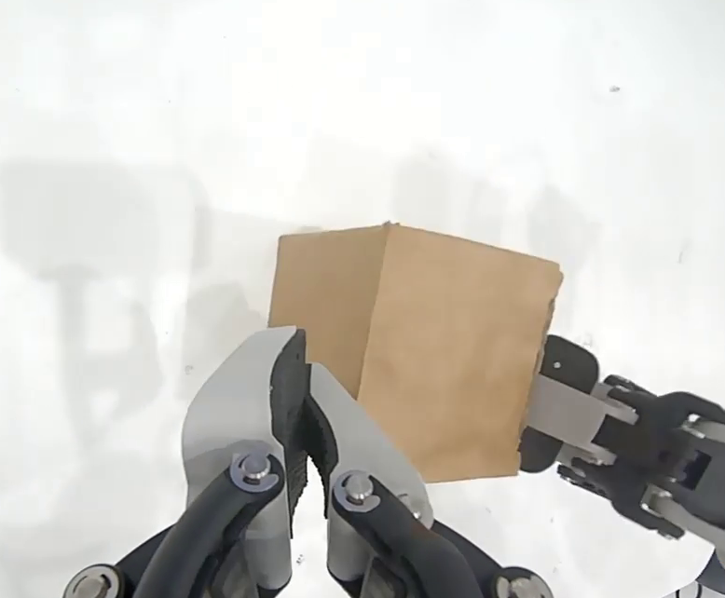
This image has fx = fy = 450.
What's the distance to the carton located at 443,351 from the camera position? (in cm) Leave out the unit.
15.0
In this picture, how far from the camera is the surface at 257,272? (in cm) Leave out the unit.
19.1
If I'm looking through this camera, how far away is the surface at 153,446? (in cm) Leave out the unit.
17.0
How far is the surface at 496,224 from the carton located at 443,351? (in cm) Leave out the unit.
14.2
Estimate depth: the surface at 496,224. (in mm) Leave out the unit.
271
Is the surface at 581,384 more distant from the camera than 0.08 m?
yes
